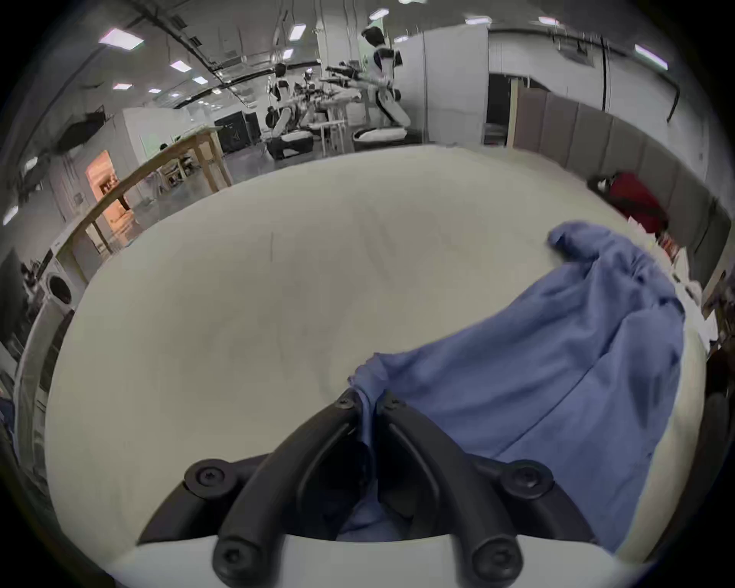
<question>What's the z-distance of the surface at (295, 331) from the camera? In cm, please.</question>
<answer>18.0 cm</answer>
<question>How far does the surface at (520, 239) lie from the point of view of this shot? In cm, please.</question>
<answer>22.0 cm</answer>
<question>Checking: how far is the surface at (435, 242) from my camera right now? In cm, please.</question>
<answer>23.5 cm</answer>
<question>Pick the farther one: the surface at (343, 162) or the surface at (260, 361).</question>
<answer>the surface at (343, 162)</answer>
